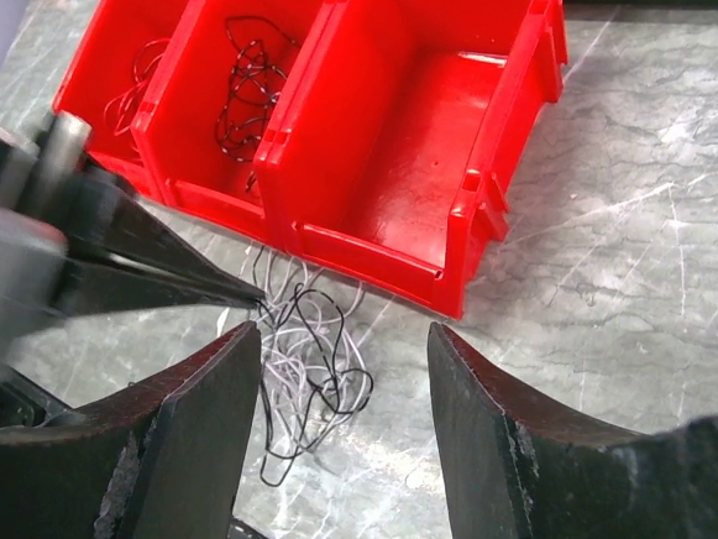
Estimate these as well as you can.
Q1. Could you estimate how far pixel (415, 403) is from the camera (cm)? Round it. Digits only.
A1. 28

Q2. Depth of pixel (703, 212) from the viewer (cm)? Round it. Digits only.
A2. 24

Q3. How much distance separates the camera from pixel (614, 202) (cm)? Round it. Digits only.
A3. 26

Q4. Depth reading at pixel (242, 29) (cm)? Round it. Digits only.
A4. 35

